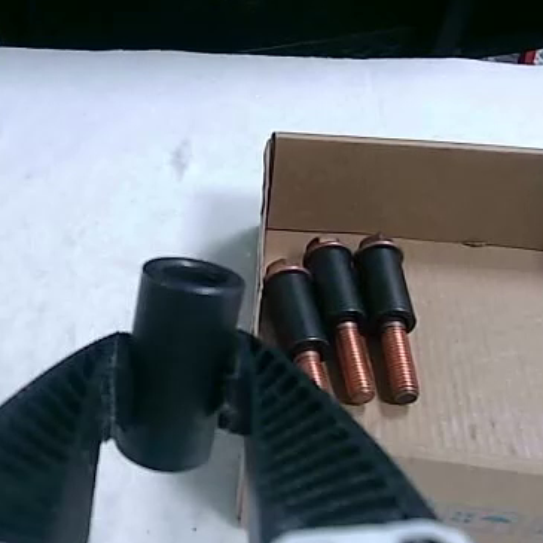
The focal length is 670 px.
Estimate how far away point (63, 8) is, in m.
0.589
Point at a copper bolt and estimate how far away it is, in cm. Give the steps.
Pixel: (397, 354)
Edges: (391, 324), (408, 402)
Span in the image = √((408 − 391)² + (402 − 324)²) = 80 px
True span ≈ 2.9 cm
Distance from the camera = focal length × true span / span in the image = 670 × 2.9 / 80 = 24.3 cm
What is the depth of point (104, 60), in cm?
42.9
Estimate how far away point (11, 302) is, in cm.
27.1
